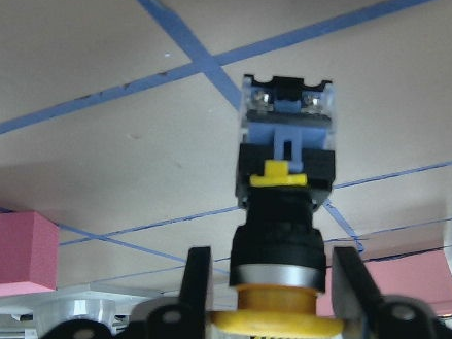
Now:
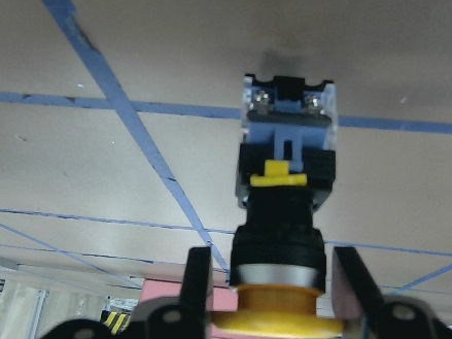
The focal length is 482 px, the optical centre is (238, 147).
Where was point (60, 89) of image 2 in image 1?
[151, 66]
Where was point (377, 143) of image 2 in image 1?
out of view
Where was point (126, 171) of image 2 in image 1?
[229, 142]
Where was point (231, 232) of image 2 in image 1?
[345, 183]
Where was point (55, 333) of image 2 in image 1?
on the gripper
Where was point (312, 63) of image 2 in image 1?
out of view
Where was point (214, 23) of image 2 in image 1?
out of view
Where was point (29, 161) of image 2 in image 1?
[144, 161]
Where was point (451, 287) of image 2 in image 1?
out of view
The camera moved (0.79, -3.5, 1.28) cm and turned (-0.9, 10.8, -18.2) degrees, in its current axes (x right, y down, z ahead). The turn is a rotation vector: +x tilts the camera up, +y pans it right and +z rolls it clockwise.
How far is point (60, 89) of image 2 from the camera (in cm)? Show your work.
Match in image 1: (151, 66)
Lens distortion: small
With the camera's turn undone = (151, 66) rotated by (0.9, -10.8, 18.2) degrees = (87, 15)
Parallax in y = 15 − 89 = -74 px
Pixels from centre = 15 − 147 = -132 px
Depth = (focal length × move down − pixels from centre × move ahead) / parallax = (482 × (-3.5) − (-132) × 1.28) / (-74) = (-1687 − (-168.96)) / (-74) = -1518.04 / (-74) = 20.5 cm
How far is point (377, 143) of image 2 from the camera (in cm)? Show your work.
Match in image 1: out of view, so can't triangulate
Depth by eye ≈ 22.1 cm
